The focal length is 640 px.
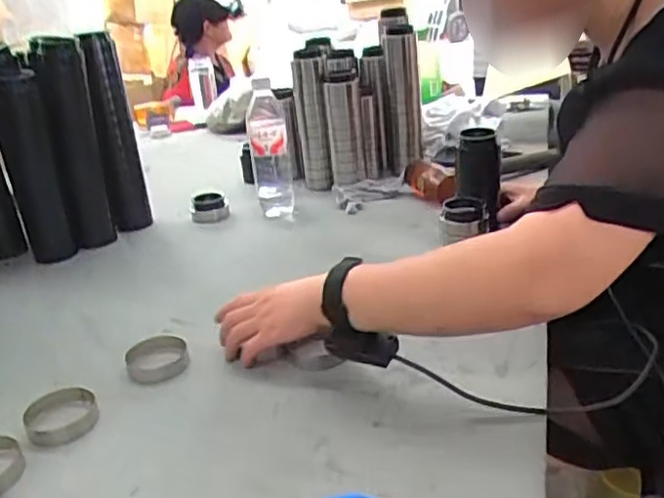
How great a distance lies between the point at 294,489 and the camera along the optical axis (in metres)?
0.532

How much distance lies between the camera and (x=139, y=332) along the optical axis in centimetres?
77.8

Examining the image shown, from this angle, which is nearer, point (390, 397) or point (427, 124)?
point (390, 397)

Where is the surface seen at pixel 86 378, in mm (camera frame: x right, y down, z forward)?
(-255, 134, 664)

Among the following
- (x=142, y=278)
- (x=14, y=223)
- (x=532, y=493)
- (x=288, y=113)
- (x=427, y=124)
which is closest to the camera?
(x=532, y=493)

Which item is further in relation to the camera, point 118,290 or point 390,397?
point 118,290

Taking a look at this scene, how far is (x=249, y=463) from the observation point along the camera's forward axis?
1.819ft

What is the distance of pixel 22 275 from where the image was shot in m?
0.957

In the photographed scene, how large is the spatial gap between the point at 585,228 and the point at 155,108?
1.626 m

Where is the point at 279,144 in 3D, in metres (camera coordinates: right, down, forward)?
(-0.085, -0.171, 1.041)

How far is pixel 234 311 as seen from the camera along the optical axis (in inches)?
27.60

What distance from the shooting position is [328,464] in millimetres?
554

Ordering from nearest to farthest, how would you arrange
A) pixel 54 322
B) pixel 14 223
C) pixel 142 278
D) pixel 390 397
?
pixel 390 397, pixel 54 322, pixel 142 278, pixel 14 223

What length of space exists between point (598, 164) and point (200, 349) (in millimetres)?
458

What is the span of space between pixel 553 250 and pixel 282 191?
2.131ft

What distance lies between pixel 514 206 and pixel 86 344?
0.605 metres

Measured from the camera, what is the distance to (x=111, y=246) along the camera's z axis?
1.035 metres

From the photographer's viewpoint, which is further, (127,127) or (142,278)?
(127,127)

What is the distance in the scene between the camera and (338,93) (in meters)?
1.061

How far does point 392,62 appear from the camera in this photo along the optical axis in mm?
1141

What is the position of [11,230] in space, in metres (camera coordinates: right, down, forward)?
(-0.520, -0.029, 1.037)

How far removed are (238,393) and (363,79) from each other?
0.695m

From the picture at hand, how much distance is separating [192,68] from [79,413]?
1572mm
